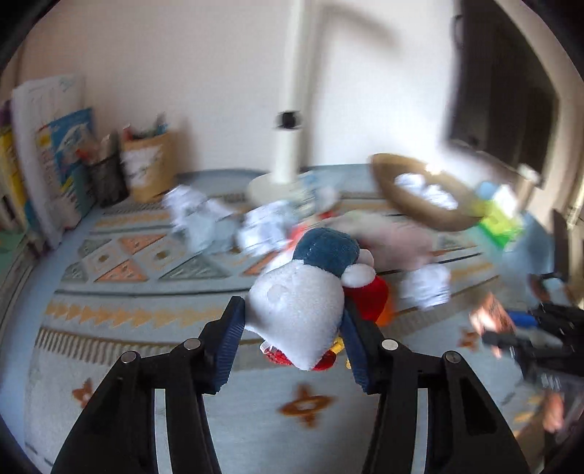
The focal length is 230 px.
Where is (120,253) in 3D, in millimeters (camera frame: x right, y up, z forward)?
(-235, -13, 247)

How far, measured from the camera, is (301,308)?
9.9 centimetres

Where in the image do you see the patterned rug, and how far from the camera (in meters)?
(120, 291), 0.201 meters

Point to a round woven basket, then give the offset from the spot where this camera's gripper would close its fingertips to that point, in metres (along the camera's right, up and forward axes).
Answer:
(419, 208), offset (0.201, 0.090, 0.171)

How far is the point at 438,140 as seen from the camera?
468mm

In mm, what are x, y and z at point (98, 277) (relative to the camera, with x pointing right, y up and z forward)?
(-245, -43, 208)

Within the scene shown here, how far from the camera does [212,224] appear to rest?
236 mm

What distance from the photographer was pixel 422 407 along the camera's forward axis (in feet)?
0.429

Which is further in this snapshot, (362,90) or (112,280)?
(362,90)

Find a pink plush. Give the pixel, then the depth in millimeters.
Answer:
[394,240], 190 millimeters

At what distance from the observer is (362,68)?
1.113ft

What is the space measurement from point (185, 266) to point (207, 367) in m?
0.200

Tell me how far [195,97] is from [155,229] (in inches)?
10.17

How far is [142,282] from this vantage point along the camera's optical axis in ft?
0.710

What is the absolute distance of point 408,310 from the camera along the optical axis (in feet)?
0.713

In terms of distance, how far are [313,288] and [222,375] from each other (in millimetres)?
56

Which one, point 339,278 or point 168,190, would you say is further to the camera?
point 168,190

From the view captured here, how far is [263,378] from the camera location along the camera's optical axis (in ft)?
0.515

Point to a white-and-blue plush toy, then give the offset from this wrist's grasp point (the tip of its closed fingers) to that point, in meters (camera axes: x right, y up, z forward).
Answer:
[302, 298], offset (0.006, 0.009, -0.030)

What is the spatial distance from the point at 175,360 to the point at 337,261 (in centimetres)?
8.9

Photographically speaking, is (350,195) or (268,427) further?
(350,195)
